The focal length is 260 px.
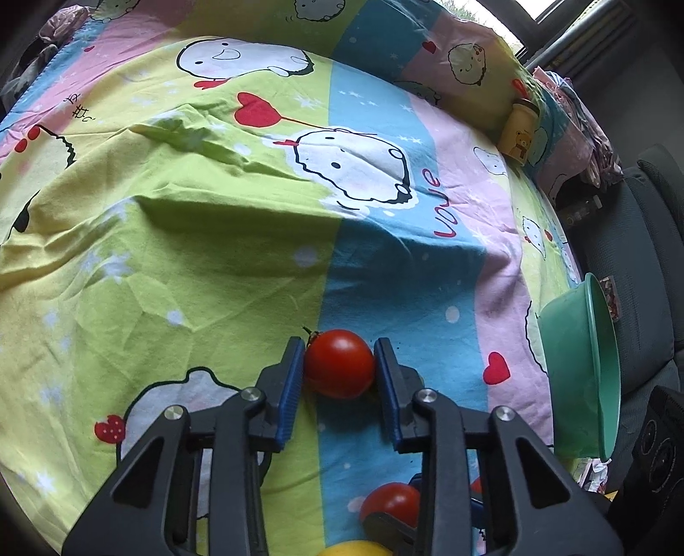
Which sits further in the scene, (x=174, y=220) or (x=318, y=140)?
(x=318, y=140)

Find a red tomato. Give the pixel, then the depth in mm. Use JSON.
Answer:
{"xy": [339, 364], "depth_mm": 104}

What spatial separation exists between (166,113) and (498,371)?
281 mm

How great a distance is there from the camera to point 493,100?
1.135 ft

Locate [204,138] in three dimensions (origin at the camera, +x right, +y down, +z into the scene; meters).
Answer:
(-0.082, -0.085, 0.124)

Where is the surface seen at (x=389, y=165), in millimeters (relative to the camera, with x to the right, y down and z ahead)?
(37, -90, 189)

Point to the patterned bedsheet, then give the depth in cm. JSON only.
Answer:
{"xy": [213, 239], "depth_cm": 10.4}

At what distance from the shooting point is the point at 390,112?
0.252 metres

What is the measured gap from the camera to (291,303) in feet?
0.399

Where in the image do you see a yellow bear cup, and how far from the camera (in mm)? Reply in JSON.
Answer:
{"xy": [519, 132], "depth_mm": 348}

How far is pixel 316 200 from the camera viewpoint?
126 mm

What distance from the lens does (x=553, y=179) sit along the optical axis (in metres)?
0.503

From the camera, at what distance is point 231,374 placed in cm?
10.0

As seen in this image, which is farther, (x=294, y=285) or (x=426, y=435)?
(x=294, y=285)

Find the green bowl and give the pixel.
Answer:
(594, 367)

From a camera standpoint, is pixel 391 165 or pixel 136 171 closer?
pixel 136 171

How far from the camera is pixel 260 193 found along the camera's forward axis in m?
0.116

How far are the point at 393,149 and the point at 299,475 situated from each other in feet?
0.768

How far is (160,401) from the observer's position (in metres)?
0.076

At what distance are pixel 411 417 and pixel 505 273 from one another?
0.522 feet

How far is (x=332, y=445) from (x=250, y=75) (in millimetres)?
275
